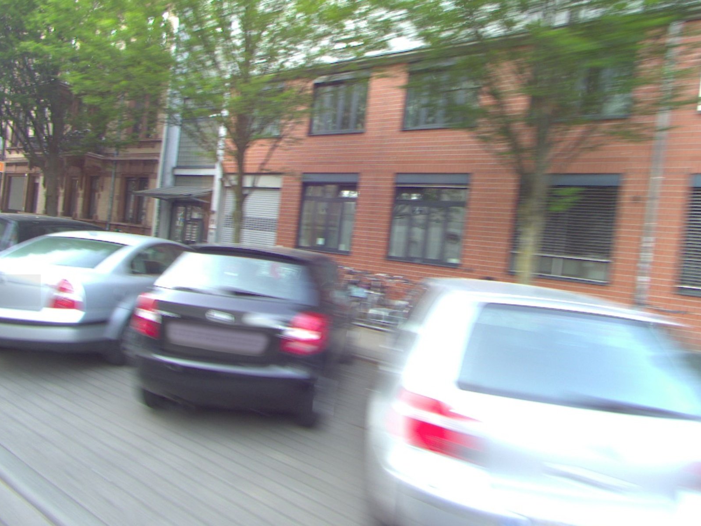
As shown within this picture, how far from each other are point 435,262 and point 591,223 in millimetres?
4061

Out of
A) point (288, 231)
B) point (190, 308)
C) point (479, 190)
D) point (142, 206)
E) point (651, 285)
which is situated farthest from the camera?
point (142, 206)

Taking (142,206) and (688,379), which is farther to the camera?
(142,206)

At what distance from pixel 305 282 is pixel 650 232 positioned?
8954 mm

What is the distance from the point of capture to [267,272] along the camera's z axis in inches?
139

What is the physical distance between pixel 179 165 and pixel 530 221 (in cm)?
1630

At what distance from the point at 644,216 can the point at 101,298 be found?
10468 millimetres

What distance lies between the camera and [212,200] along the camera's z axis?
57.5 ft

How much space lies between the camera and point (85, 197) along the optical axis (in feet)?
74.3

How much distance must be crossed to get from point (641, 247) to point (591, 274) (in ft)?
3.85

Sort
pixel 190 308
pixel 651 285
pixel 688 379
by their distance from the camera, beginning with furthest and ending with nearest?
pixel 651 285 → pixel 190 308 → pixel 688 379

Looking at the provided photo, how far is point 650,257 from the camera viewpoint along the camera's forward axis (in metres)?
9.32

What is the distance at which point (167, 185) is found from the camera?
63.1 ft

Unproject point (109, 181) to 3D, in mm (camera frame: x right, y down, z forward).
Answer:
(-11525, -3764, 21406)

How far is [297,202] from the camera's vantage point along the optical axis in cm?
1510

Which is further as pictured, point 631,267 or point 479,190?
point 479,190

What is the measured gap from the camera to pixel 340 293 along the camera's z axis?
4.82 m

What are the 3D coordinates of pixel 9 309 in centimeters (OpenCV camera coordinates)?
(-321, 42, 422)

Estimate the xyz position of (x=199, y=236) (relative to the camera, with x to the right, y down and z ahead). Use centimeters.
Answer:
(-624, -103, 1823)

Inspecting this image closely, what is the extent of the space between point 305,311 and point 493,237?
8964mm

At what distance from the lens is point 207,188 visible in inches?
708

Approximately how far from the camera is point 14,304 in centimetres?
423
